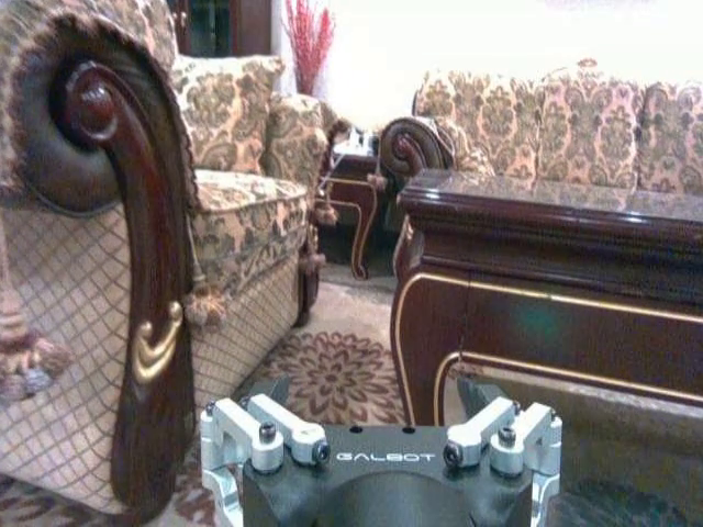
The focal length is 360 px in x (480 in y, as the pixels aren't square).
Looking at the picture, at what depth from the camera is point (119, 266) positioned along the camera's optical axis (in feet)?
1.951

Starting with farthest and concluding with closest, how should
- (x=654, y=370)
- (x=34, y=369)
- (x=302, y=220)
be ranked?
1. (x=302, y=220)
2. (x=654, y=370)
3. (x=34, y=369)

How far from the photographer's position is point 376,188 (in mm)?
1824

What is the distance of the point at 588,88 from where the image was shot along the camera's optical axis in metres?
2.097

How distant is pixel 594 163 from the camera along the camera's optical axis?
207.6cm

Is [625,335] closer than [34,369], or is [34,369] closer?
[34,369]

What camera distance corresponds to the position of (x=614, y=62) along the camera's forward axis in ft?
7.527

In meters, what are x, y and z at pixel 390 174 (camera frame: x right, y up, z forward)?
(0.184, 0.352, 1.836)

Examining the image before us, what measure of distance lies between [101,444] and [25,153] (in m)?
0.371

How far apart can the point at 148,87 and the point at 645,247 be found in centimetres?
77.4

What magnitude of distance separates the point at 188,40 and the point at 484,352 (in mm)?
2649

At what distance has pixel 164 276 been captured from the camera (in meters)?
0.650

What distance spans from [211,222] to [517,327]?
61.1 cm

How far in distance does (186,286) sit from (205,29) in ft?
7.315

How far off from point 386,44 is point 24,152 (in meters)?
2.510

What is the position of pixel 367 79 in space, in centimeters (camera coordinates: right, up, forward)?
(9.6, 103.5, 265.3)

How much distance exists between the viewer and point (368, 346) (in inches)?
53.95

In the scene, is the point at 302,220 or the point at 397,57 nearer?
the point at 302,220

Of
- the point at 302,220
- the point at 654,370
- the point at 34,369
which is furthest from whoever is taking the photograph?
the point at 302,220

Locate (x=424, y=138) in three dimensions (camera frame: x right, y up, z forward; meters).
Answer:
(0.343, 0.465, 1.749)

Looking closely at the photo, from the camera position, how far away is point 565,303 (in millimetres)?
559

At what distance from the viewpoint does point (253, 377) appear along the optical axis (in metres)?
1.135

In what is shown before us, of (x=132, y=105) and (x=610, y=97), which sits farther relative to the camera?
(x=610, y=97)
